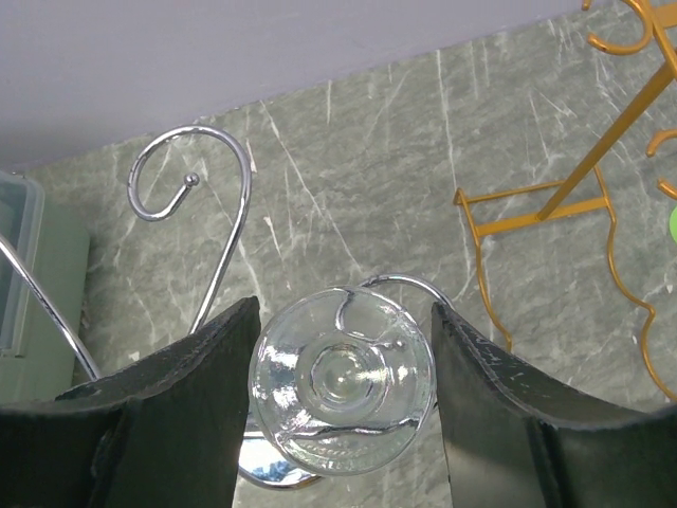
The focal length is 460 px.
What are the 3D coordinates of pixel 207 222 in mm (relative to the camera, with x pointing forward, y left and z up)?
(548, 153, 37)

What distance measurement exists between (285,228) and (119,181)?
21.7 centimetres

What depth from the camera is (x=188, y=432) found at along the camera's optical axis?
84mm

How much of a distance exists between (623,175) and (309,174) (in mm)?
379

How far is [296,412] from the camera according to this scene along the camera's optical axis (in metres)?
0.146

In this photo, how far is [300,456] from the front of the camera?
5.63 inches

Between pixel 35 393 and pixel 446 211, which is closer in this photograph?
pixel 35 393

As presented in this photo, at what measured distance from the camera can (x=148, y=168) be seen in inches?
22.65

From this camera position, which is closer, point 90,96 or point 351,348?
point 351,348

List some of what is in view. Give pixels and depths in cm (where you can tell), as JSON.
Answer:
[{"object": "clear wine glass", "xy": [343, 381]}, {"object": "silver hook", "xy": [407, 279], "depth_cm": 50.5}]

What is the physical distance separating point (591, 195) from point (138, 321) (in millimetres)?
543

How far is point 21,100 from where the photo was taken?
502 mm

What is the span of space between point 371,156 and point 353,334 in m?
0.433

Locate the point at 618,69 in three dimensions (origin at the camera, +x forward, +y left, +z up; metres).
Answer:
(0.571, -0.366, 0.242)

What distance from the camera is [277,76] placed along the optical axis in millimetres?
569

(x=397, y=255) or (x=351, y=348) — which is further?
(x=397, y=255)

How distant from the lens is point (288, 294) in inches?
20.23

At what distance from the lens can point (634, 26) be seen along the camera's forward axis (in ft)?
1.935
